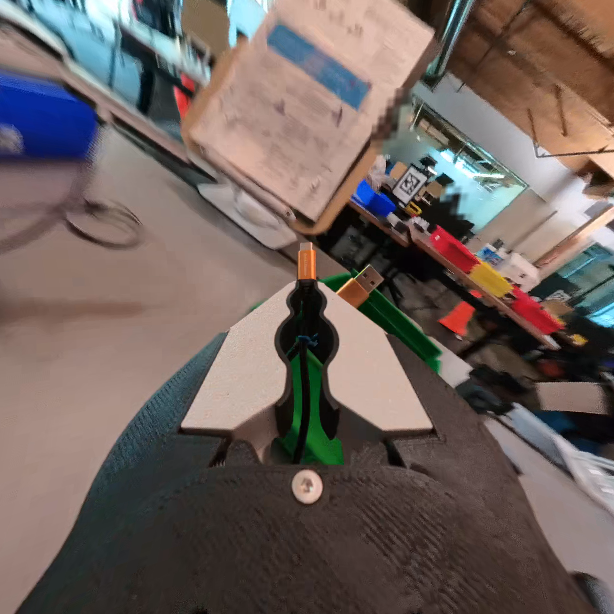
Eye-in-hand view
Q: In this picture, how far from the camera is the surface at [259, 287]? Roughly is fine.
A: 46 cm
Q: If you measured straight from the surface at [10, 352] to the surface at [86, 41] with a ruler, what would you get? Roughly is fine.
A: 533 cm
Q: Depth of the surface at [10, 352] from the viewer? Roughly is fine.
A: 21 cm
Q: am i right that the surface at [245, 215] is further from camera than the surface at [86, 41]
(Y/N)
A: N
